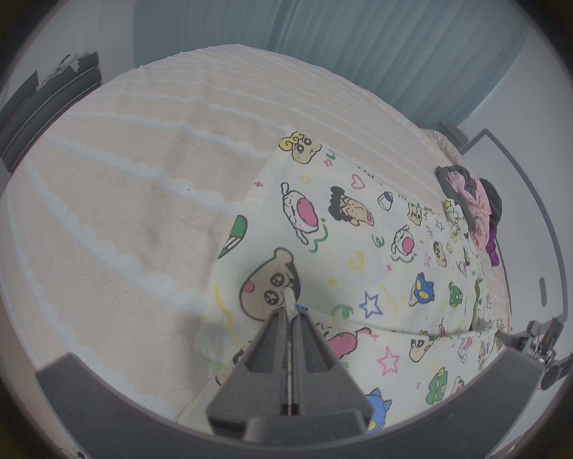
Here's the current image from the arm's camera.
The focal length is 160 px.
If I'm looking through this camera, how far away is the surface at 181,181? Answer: 4.8 in
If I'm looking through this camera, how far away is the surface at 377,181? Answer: 8.1 in
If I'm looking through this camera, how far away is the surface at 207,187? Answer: 5.0 in
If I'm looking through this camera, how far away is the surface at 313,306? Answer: 4.1 in
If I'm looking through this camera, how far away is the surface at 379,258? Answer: 5.8 in
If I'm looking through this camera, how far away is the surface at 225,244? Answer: 4.4 in
